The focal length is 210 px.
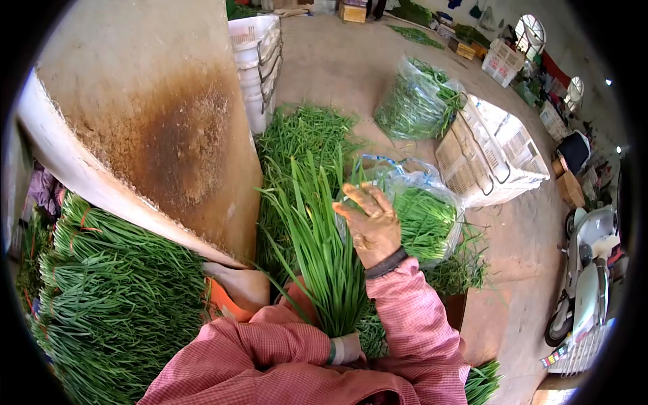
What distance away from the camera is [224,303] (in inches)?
25.29

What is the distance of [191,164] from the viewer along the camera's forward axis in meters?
0.311

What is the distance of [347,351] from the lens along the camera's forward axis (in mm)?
326

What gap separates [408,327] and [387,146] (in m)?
1.031

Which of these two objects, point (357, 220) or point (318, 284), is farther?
point (318, 284)

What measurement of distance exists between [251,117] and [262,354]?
2.941ft

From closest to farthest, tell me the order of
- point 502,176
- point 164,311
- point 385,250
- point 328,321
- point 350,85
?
point 385,250 → point 328,321 → point 164,311 → point 502,176 → point 350,85

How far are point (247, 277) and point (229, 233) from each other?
26.6cm

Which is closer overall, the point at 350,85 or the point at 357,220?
the point at 357,220

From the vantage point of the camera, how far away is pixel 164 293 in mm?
511

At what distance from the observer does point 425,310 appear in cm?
23.9

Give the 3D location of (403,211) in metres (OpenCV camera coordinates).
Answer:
(0.339, 0.025, 0.774)

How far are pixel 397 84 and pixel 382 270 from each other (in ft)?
3.449

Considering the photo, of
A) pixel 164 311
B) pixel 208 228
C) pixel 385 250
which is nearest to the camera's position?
pixel 385 250

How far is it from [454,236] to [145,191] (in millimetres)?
1055

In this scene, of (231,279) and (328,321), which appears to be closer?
(328,321)

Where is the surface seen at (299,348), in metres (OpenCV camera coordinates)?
(-0.032, 0.247, 0.292)

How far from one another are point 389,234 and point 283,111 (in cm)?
112.1

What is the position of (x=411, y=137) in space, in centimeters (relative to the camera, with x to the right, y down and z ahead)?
(55.3, -40.3, 109.7)

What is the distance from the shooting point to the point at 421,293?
0.243 metres

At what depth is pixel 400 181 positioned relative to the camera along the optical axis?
0.802 metres

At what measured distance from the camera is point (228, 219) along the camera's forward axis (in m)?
0.512

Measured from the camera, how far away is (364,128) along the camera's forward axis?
113.3 centimetres
